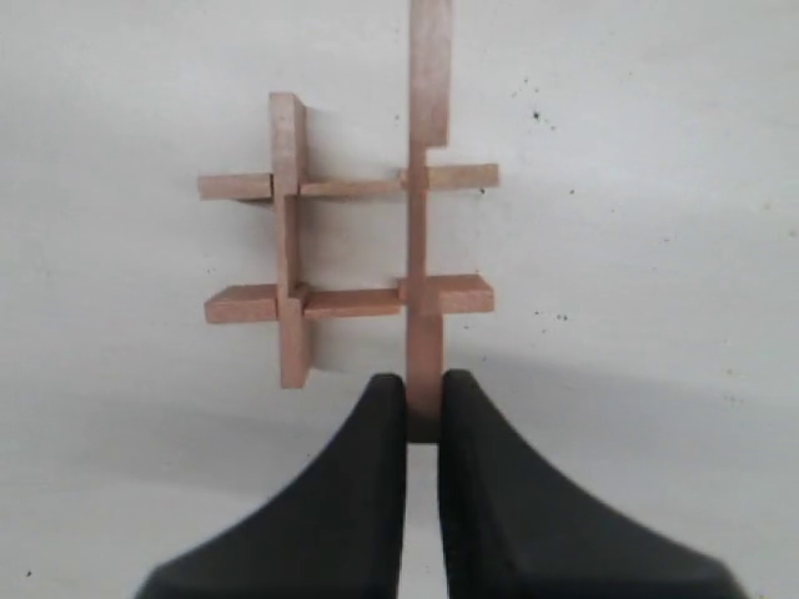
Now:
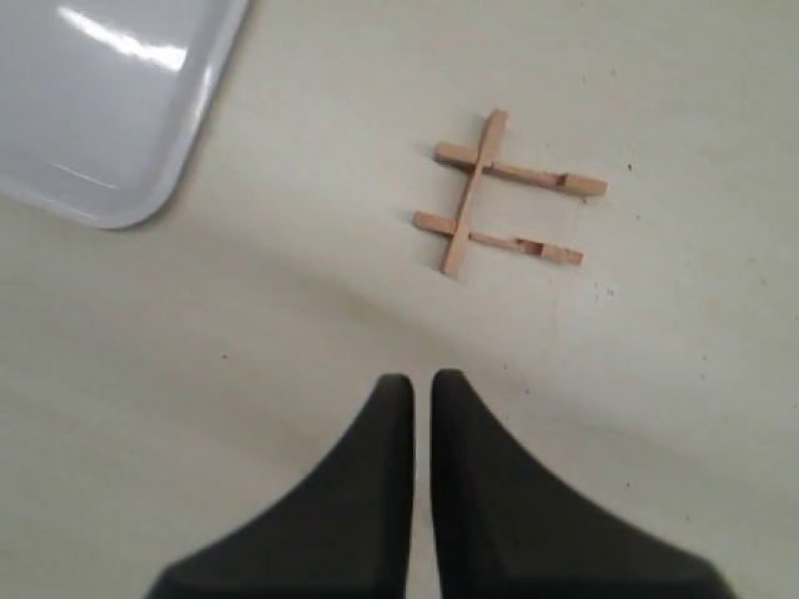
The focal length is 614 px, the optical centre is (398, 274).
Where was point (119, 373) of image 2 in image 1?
out of view
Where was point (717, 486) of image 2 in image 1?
[787, 544]
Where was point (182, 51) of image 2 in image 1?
out of view
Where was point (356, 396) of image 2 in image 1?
hidden
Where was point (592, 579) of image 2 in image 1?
on the gripper
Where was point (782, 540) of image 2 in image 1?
out of view
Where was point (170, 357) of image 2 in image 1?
out of view
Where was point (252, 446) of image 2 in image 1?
out of view
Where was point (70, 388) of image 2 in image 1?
out of view
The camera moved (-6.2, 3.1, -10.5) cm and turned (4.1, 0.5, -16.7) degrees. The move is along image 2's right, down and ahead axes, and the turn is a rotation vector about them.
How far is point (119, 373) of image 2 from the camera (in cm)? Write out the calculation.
Match in image 1: out of view, so can't triangulate
Estimated depth ≈ 29.0 cm
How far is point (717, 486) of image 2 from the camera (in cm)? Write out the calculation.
Match in image 1: (787, 544)
Lens distortion: small
Corrected for the turn = (787, 544) rotated by (-4.1, -0.5, 16.7) degrees = (692, 701)
Disparity in y = 701 - 486 = 215 px
Pixels from centre = 701 - 274 = 427 px
Depth = (focal length * move down - pixels from centre * move ahead) / disparity = (614 * 3.1 - 427 * (-10.5)) / 215 = (1903.4 - (-4483.5)) / 215 = 6386.9 / 215 = 29.7 cm
